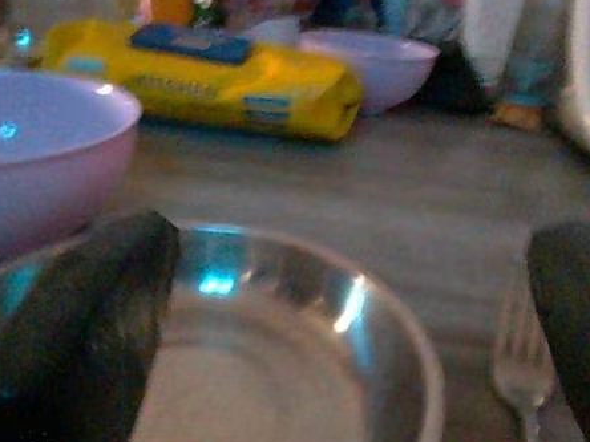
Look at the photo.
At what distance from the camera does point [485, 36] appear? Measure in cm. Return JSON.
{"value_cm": 55.0}
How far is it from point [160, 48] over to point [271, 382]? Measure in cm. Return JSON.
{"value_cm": 30.1}
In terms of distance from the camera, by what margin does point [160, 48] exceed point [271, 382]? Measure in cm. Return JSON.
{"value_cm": 22.1}
